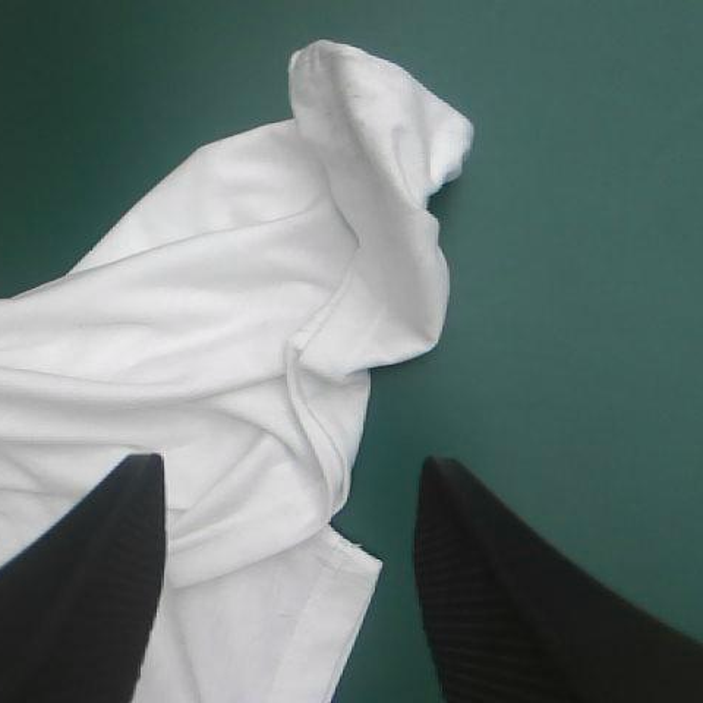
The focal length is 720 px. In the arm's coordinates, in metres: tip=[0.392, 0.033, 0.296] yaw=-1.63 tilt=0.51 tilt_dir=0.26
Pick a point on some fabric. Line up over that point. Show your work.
Fabric: pixel (217, 333)
Where the gripper would land: (363, 443)
Offset right in the picture ≈ -0.069 m
Offset up in the picture ≈ 0.050 m
Picture right, in the arm's axes = (cos(yaw), sin(yaw)) = (cos(-1.63), sin(-1.63)) = (-0.059, -0.998)
Picture up, in the arm's axes = (-sin(yaw), cos(yaw)) = (0.998, -0.059)
Move = offset right × picture right + offset up × picture up = -0.069 × (-0.059, -0.998) + 0.050 × (0.998, -0.059) = (0.054, 0.066) m
Target = tip + move = (0.392, 0.033) + (0.054, 0.066) = (0.446, 0.099) m
Length of the move = √(0.054² + 0.066²) = 0.085 m
Lined up before moving (within 0.02 m)? 0.085 ≥ 0.02, so no
